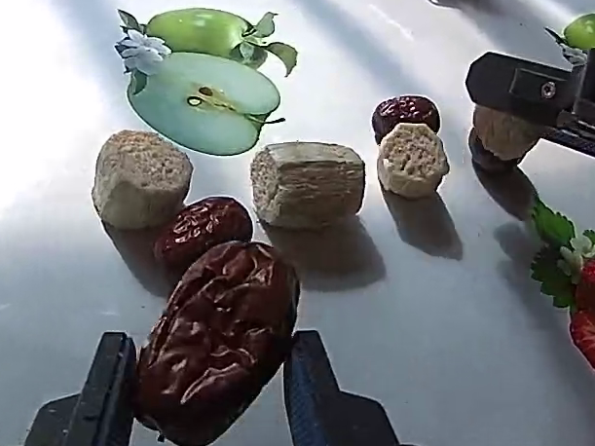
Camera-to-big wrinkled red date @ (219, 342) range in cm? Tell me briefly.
It's 11.4 cm away.

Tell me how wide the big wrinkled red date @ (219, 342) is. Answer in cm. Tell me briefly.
It measures about 2.6 cm.

